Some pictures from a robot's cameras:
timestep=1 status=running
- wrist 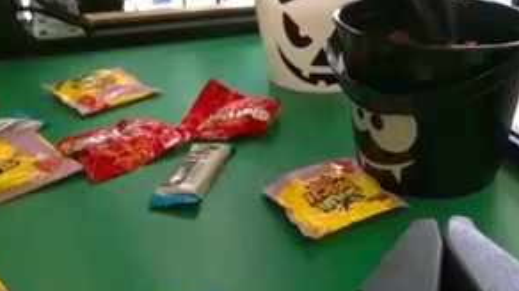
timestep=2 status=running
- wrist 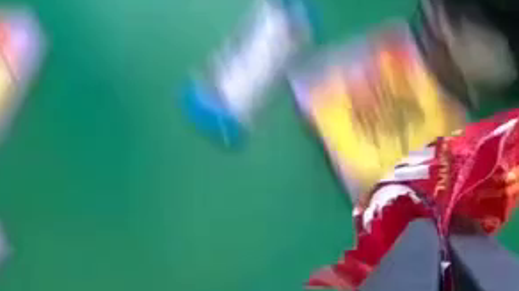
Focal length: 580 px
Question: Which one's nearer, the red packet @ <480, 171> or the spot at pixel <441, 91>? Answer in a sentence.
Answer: Weighing the red packet @ <480, 171> against the spot at pixel <441, 91> for camera distance, the nearer is the red packet @ <480, 171>.

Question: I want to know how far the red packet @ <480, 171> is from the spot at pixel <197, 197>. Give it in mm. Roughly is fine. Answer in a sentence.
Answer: The distance of the red packet @ <480, 171> from the spot at pixel <197, 197> is about 207 millimetres.

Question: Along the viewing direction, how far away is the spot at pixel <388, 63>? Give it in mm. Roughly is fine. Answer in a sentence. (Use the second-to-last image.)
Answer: The camera is separated from the spot at pixel <388, 63> by 352 millimetres.

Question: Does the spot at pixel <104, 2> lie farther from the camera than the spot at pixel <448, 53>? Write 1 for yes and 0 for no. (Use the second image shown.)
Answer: 1

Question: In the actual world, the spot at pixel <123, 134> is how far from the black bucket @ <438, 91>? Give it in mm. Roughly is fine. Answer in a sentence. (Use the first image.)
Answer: The Euclidean distance from the spot at pixel <123, 134> to the black bucket @ <438, 91> measures 265 millimetres.

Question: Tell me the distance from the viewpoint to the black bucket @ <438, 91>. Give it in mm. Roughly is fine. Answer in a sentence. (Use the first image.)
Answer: The picture puts the black bucket @ <438, 91> at a depth of 341 millimetres.

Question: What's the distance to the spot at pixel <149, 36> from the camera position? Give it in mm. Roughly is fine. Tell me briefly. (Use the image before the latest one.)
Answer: The spot at pixel <149, 36> sits 752 millimetres from the camera.

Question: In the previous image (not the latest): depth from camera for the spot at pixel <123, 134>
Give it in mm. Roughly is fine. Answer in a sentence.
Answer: The scene depth at the spot at pixel <123, 134> is 497 millimetres.

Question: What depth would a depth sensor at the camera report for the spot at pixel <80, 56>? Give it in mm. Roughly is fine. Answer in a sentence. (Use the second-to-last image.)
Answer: The spot at pixel <80, 56> is at a depth of 715 millimetres.

